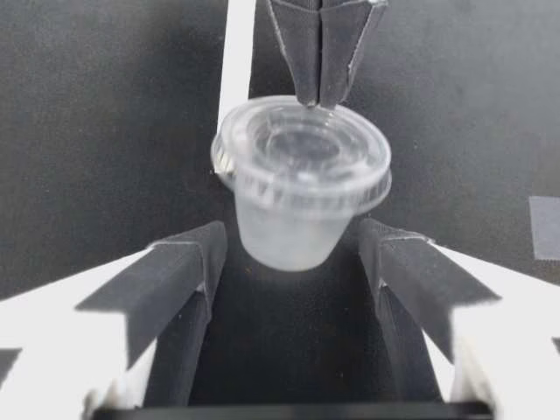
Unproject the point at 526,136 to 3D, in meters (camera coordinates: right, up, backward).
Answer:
(0.076, 0.023, -0.185)

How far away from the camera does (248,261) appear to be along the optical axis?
162 mm

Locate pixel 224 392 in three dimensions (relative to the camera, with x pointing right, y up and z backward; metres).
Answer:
(-0.020, -0.050, -0.150)

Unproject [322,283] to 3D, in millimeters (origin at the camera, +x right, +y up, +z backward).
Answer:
(7, -22, -162)

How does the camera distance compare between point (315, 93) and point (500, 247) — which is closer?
point (315, 93)

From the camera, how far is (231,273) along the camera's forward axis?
0.160 metres

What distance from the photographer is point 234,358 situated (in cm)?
15.3

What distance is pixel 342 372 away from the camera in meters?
0.155

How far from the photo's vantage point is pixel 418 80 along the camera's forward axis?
7.36 inches

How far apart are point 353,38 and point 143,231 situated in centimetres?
8.1

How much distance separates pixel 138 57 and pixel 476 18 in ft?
0.384

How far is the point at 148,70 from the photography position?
17.7 cm

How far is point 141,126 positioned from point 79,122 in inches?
0.73

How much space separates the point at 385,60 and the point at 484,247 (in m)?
0.070

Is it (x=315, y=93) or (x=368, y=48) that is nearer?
(x=315, y=93)

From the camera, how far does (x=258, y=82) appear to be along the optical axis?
0.180 metres

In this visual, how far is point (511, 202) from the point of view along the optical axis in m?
0.177

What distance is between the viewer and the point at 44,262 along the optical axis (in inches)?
6.10

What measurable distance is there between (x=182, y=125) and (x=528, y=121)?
0.374ft

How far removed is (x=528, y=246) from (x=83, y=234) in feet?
0.438
